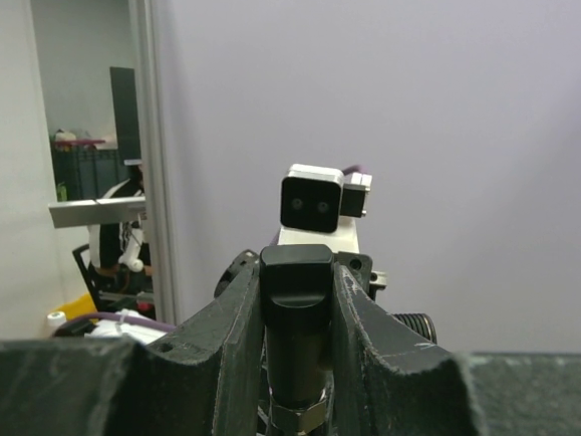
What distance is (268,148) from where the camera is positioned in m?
0.655

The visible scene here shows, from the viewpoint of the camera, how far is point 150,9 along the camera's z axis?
657 millimetres

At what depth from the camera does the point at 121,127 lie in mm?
962

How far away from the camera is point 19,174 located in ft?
8.078

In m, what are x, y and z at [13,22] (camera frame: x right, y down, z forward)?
(-1.671, -1.177, 2.427)

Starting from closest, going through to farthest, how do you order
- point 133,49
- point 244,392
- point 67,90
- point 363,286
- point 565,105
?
point 244,392
point 363,286
point 565,105
point 133,49
point 67,90

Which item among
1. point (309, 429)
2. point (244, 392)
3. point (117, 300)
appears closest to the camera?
point (244, 392)

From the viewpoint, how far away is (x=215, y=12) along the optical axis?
0.641m

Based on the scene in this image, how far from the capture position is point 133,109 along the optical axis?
3.142 ft

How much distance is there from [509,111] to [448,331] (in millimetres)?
351

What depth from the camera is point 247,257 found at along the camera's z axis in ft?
1.156

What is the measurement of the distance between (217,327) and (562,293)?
0.658 meters

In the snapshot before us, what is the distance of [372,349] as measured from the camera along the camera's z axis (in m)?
0.072

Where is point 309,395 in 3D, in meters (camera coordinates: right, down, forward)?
(0.007, 0.069, 0.151)

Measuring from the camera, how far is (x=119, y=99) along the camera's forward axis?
3.124 ft

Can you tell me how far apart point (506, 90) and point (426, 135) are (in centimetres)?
12.2

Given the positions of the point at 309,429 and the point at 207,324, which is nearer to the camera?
the point at 207,324

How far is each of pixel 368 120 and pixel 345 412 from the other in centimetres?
56.5

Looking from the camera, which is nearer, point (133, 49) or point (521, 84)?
point (521, 84)

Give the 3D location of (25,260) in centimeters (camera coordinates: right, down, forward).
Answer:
(-166.1, 26.8, 248.8)

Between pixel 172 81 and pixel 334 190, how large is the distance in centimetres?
51.9

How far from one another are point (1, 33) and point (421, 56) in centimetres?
273.1

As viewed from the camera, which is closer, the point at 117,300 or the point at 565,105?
the point at 565,105
